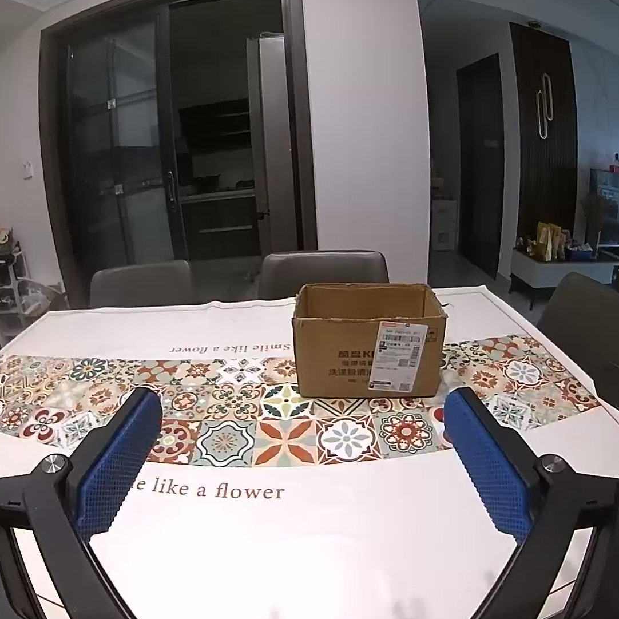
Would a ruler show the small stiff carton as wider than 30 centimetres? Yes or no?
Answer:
no
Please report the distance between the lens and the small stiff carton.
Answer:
The small stiff carton sits about 51.6 centimetres away.
